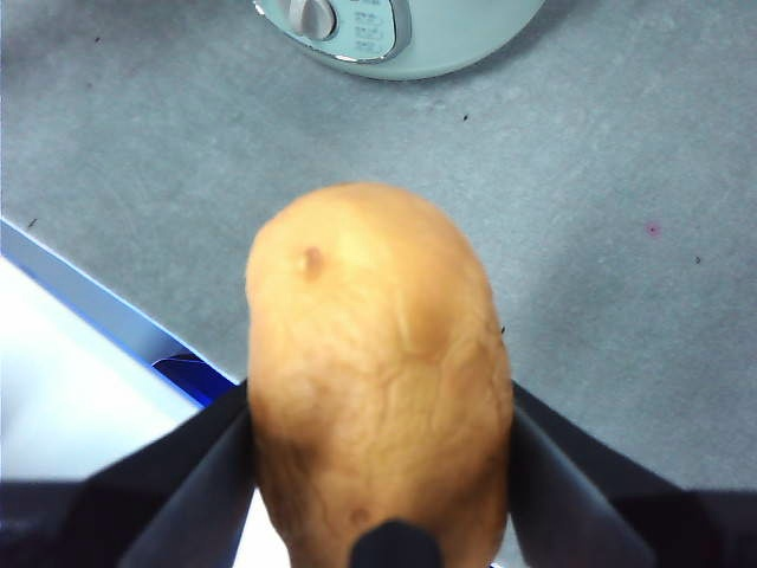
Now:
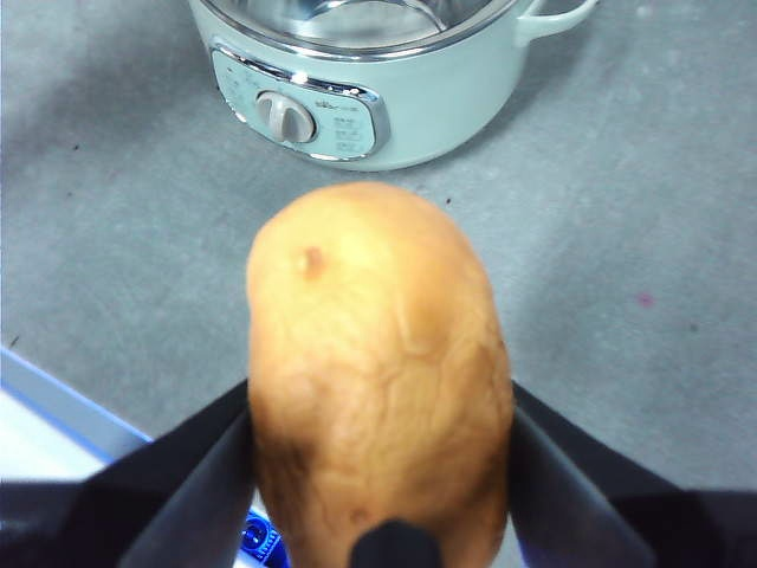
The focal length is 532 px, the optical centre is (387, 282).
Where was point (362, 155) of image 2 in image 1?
[381, 57]
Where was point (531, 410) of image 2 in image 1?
on the gripper
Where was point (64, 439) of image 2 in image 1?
[77, 319]
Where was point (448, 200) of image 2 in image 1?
[466, 117]
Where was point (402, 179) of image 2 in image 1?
[421, 93]
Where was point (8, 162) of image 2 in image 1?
[31, 50]
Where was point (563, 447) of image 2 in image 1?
on the gripper
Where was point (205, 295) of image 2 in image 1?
[217, 193]
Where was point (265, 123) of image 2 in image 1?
[285, 15]
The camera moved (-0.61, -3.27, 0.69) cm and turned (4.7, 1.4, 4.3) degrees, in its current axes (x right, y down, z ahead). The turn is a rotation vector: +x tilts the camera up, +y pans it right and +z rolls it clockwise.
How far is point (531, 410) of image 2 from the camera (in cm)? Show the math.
In image 1: it moves with the camera, so can't triangulate
Depth ≈ 11.0 cm
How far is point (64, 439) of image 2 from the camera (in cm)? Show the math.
In image 1: (77, 319)
Lens distortion: small
With the camera's turn undone = (77, 319) rotated by (-4.7, -1.4, -4.3) degrees = (61, 388)
Shift in y = 388 - 439 = -51 px
Pixels from centre = 388 - 282 = 106 px
Depth = (focal length * move down - pixels from centre * move ahead) / shift = (532 * (-3.27) - 106 * 0.69) / (-51) = (-1739.64 - 73.14) / (-51) = -1812.78 / (-51) = 35.5 cm
